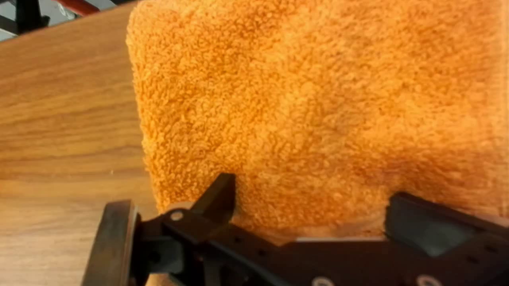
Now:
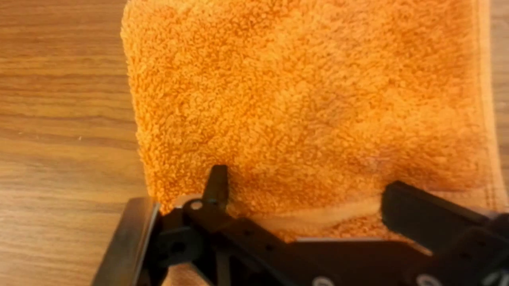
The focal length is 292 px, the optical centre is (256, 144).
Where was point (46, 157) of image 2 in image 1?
[81, 197]
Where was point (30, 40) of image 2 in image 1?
[50, 81]
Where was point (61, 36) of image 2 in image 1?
[79, 71]
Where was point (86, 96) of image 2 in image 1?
[112, 127]
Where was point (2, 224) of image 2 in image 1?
[48, 271]
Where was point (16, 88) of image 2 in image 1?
[44, 131]
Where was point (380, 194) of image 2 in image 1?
moved
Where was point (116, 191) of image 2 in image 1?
hidden
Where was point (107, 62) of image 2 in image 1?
[127, 89]
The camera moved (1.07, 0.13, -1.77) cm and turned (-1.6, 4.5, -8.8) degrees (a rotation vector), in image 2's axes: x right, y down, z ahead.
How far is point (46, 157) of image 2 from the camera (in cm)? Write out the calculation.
Same point in image 1: (81, 197)
Lens distortion: small
Corrected for the turn = (81, 197) rotated by (1.6, -4.5, 8.8) degrees = (43, 161)
Shift in y = 161 − 157 = 4 px, too small to triangulate
Estimated depth ≈ 21.5 cm
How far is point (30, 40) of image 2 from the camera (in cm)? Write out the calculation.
Same point in image 1: (50, 81)
Lens distortion: small
Corrected for the turn = (50, 81) rotated by (1.6, -4.5, 8.8) degrees = (26, 33)
Shift in y = 33 − 40 = -7 px, too small to triangulate
Estimated depth ≈ 21.9 cm
